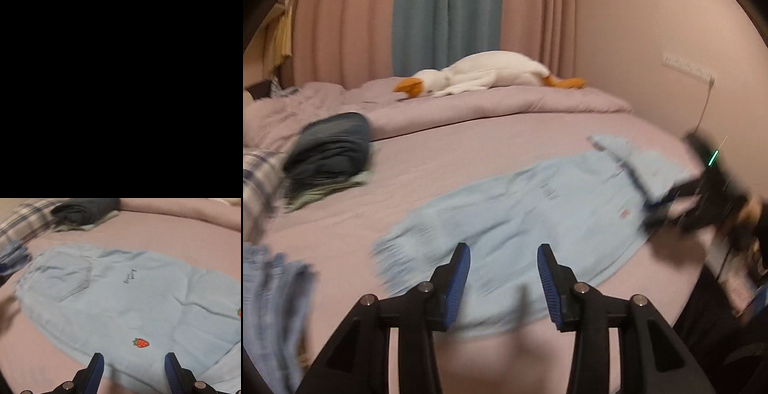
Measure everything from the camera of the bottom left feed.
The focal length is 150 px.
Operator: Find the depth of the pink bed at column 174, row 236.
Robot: The depth is 37.1 centimetres.
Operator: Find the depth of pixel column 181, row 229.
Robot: The depth is 39.8 centimetres.
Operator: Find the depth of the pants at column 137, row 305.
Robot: The depth is 22.0 centimetres.
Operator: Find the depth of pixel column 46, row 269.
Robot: The depth is 33.8 centimetres.
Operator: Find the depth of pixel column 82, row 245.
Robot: The depth is 39.8 centimetres.
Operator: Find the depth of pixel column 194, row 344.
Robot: The depth is 16.3 centimetres.
